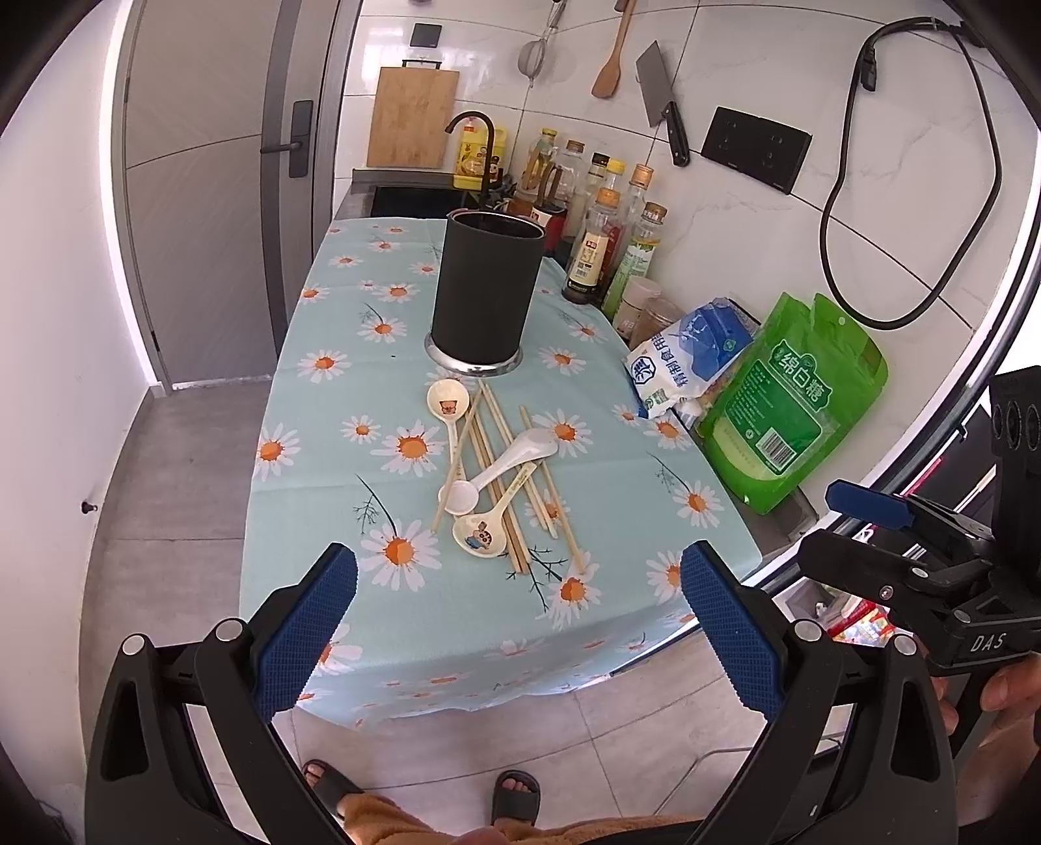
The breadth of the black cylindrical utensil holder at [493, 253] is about 100 mm.
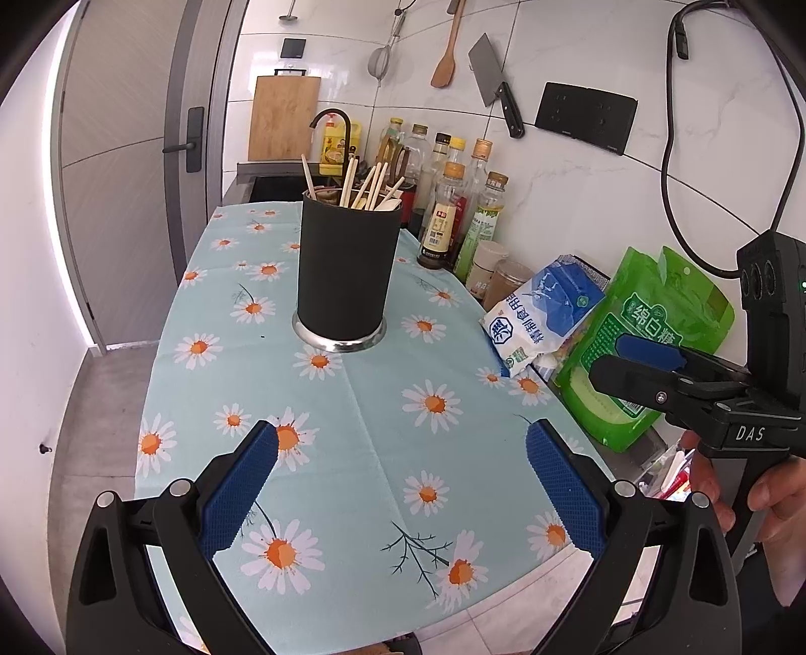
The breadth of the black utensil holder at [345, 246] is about 99 mm.
